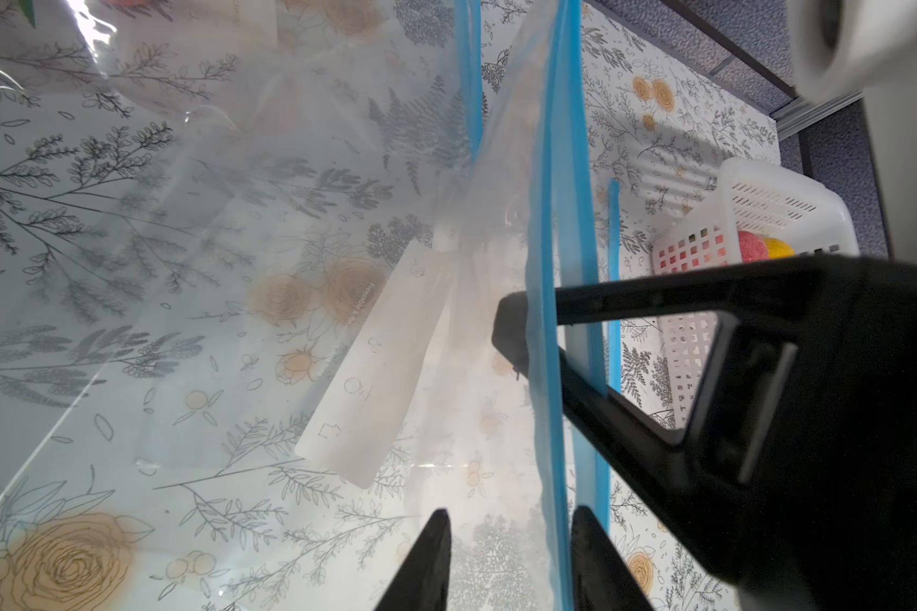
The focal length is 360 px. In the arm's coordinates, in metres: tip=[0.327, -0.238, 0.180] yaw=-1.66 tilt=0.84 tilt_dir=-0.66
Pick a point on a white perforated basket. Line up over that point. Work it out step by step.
White perforated basket: at (770, 201)
Where the gripper would land: (377, 452)
Gap right in the image ≈ 0.348 m
Gap up in the image ≈ 0.212 m
Image right, in the arm's axes = (cos(yaw), sin(yaw)) = (cos(-1.66), sin(-1.66)) = (-0.089, -0.996)
Image up, in the arm's axes = (-sin(yaw), cos(yaw)) = (0.996, -0.089)
Move = gap right × image right + gap up × image up = 0.348 × (-0.089, -0.996) + 0.212 × (0.996, -0.089) = (0.180, -0.365) m
Goal = tip + move = (0.327, -0.238) + (0.180, -0.365) = (0.507, -0.603) m
Length of the move = √(0.180² + (-0.365)²) = 0.407 m
Lined up before moving (within 0.02 m)? 0.407 ≥ 0.02, so no
